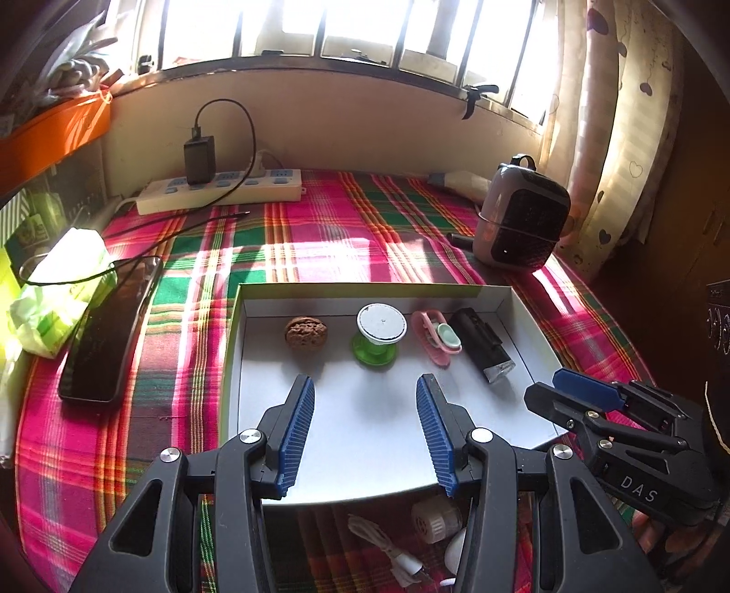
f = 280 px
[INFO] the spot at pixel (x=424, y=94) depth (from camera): 15.8 in
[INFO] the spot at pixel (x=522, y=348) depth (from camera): 9.0 in
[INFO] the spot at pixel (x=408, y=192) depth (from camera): 18.3 in
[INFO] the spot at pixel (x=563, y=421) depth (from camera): 4.5 in
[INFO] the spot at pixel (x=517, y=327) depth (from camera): 9.3 in
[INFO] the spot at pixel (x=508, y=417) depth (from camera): 7.3 in
